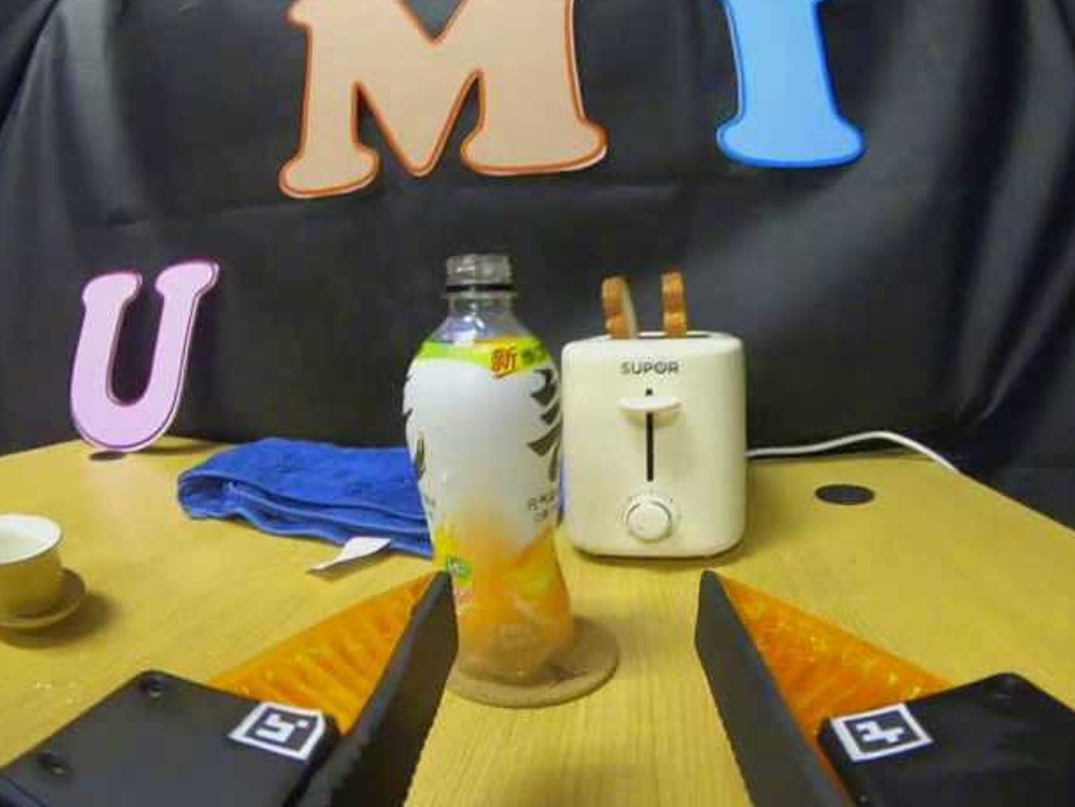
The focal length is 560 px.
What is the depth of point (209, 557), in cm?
31.6
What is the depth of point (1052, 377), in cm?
47.5
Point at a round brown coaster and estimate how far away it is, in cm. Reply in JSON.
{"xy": [583, 668], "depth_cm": 22.2}
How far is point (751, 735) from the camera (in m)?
0.082
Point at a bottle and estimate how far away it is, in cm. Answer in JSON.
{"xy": [482, 412], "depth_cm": 19.3}
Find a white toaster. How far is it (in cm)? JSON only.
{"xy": [654, 385], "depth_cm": 34.7}
